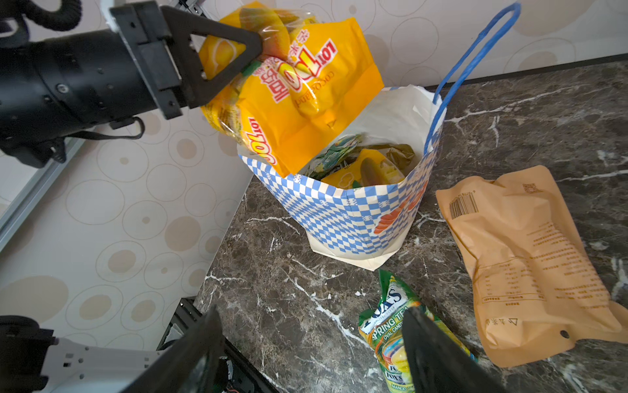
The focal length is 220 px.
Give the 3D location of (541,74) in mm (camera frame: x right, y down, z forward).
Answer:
(440, -216, 425)

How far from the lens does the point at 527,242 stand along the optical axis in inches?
12.03

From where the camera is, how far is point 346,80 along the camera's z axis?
19.6cm

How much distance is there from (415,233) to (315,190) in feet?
0.83

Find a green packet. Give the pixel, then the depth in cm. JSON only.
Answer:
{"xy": [334, 155], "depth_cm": 43.6}

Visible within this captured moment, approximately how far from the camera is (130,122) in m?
0.19

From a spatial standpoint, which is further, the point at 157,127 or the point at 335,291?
the point at 157,127

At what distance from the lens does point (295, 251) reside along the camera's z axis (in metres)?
0.56

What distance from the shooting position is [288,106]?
189mm

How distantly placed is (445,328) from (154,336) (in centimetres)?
79.4

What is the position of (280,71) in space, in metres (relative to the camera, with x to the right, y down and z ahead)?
(-0.029, -0.098, 0.189)

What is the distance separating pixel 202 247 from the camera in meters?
0.75

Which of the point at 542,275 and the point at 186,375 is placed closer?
the point at 186,375

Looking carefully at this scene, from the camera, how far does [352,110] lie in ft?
0.70

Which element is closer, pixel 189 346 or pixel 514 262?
pixel 189 346

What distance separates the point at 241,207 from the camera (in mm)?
757

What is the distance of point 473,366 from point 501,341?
12.30 inches

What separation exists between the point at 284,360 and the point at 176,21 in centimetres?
53.0
